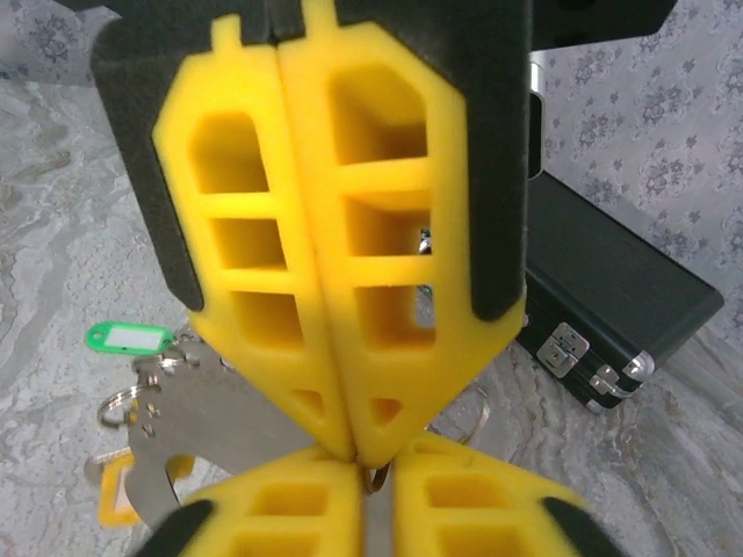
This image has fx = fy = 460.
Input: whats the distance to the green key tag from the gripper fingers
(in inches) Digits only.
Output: 9.5
